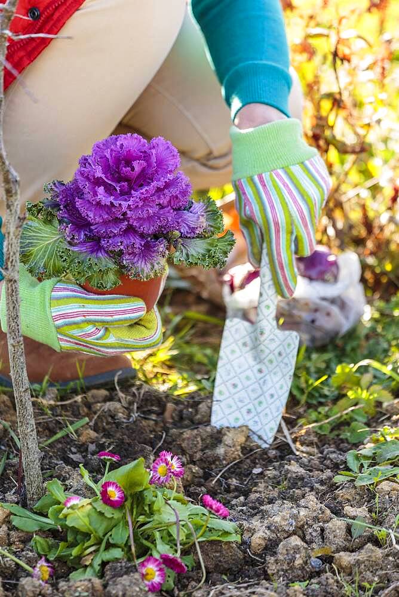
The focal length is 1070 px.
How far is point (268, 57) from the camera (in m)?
1.227
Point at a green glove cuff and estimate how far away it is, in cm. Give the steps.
Position in the image: (269, 148)
Endpoints: (233, 156), (303, 139)
Size in the image = sqrt((303 - 233)^2 + (156 - 139)^2) = 72 px
Real size ≈ 7.9 cm
Distance = focal length * real size / size in the image = 1070 * 7.9 / 72 = 117.4 cm
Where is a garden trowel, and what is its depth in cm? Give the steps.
Position in the image: (255, 366)
Endpoints: (252, 436), (264, 246)
Size in the image = sqrt((264 - 252)^2 + (436 - 246)^2) = 190 px
Real size ≈ 21.7 cm
Distance = focal length * real size / size in the image = 1070 * 21.7 / 190 = 122.2 cm
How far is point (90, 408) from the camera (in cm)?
122.1
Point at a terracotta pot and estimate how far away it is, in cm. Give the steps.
Position in the image: (134, 289)
Endpoints: (82, 287), (160, 290)
Size in the image = sqrt((160 - 82)^2 + (290 - 287)^2) = 78 px
Real size ≈ 7.9 cm
Distance = focal length * real size / size in the image = 1070 * 7.9 / 78 = 108.4 cm
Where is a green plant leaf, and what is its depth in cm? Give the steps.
Position in the image: (203, 251)
Endpoints: (170, 256), (233, 245)
Size in the image = sqrt((233 - 170)^2 + (256 - 245)^2) = 64 px
Real size ≈ 6.3 cm
Distance = focal length * real size / size in the image = 1070 * 6.3 / 64 = 105.3 cm
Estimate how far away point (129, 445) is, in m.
1.138
